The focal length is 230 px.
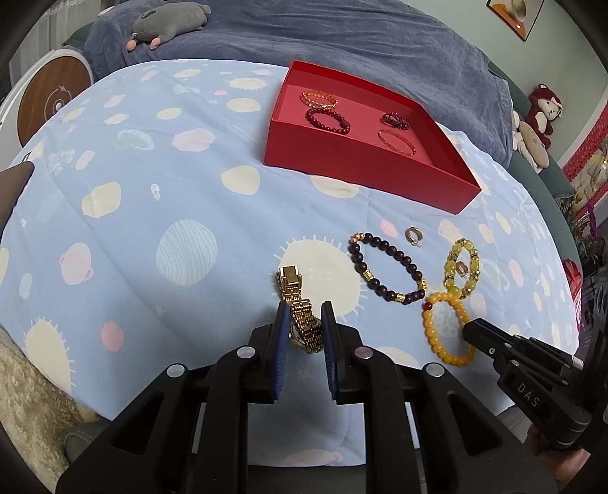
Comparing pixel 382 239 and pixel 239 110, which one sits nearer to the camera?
pixel 382 239

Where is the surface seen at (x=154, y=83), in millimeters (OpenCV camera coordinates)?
(-256, -280, 264)

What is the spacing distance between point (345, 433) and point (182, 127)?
12.32 inches

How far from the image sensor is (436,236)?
0.217m

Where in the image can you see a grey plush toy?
[167, 25]

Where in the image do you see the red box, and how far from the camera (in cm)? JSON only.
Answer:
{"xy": [361, 167], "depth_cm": 20.2}

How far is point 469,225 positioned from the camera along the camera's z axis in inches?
9.76

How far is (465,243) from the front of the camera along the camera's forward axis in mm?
223

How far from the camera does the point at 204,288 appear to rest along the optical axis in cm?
13.6

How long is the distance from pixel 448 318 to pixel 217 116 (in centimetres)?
32.2

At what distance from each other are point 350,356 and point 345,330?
0.063 feet

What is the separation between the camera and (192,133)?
208 millimetres

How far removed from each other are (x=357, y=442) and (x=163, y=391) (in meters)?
0.121

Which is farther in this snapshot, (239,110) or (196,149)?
(239,110)

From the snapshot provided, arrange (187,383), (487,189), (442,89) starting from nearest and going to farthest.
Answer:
(187,383) < (487,189) < (442,89)

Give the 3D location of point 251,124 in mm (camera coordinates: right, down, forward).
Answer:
(-60, -140, 237)

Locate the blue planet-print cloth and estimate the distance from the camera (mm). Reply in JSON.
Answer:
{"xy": [151, 189], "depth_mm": 161}

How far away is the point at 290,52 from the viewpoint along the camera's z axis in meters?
0.656

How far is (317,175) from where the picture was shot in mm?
214

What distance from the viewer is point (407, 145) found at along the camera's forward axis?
1.017ft

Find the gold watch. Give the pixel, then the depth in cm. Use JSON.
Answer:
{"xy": [300, 315], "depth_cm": 13.0}
